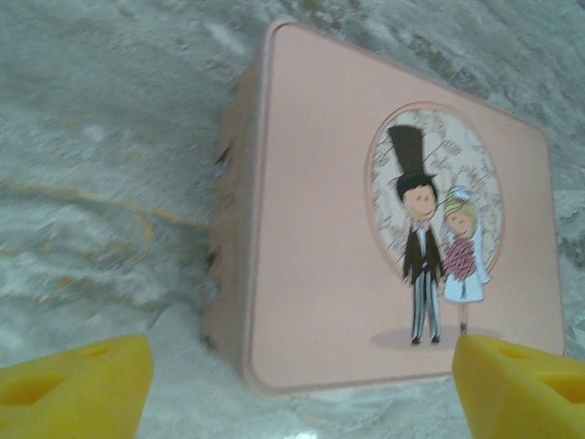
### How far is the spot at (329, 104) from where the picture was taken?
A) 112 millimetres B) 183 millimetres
B)

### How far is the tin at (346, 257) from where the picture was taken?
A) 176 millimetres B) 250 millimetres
A)

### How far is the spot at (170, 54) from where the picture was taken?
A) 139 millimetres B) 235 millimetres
B)

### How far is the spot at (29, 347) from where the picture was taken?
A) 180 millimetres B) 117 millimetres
A)

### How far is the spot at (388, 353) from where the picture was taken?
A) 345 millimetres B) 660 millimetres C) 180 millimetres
C)

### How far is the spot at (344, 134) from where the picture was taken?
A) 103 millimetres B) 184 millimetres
B)

